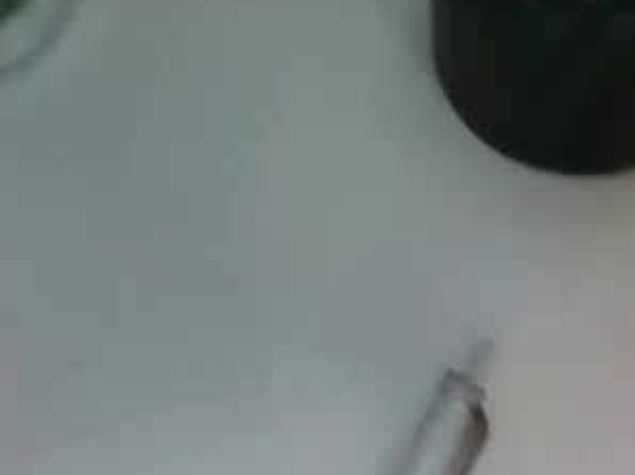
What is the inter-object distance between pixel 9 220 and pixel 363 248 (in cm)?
9.9

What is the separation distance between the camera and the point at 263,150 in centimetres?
35.4

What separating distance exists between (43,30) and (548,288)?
0.514 feet

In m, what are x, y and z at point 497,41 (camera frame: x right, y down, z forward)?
(0.039, -0.042, 0.279)

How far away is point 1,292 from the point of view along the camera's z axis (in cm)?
35.0

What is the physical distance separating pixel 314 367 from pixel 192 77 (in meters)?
0.090

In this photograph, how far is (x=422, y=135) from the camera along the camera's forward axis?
350mm

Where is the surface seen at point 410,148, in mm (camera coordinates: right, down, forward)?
(25, -24, 350)

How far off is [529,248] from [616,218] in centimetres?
2.3

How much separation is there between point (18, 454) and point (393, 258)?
0.110 metres

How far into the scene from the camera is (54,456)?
33.5 centimetres

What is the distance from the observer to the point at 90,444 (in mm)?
335

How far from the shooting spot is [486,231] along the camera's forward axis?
34.0 cm

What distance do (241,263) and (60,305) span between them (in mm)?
51

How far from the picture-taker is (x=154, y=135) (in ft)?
1.179

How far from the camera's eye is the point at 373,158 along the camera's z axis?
35.0 cm

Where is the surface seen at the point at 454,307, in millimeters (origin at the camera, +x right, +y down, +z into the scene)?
(35, 18, 335)

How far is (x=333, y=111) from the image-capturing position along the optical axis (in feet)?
1.165
